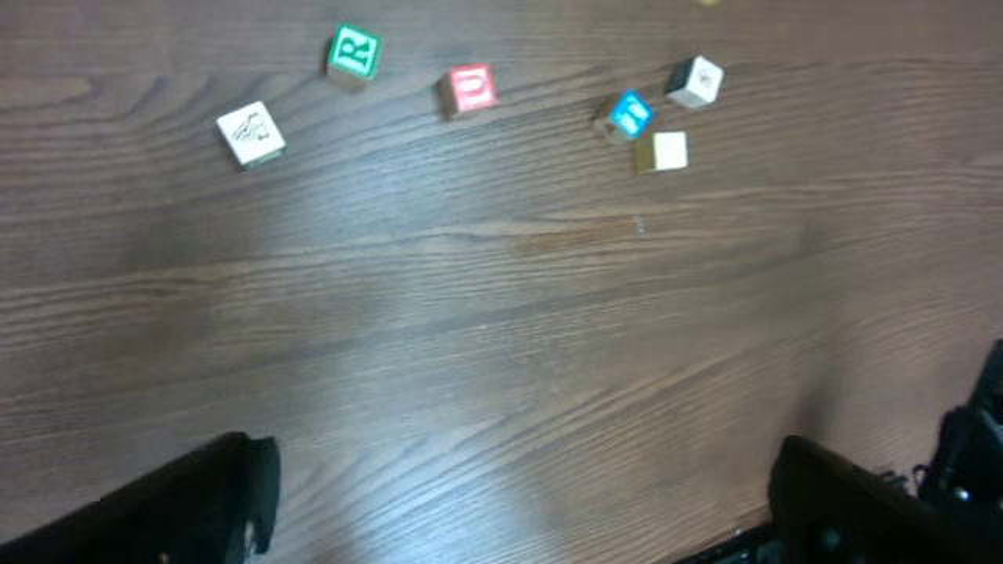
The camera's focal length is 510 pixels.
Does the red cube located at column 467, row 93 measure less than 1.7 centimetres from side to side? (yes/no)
no
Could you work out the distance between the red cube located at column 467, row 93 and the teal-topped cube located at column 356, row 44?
about 8.1 centimetres
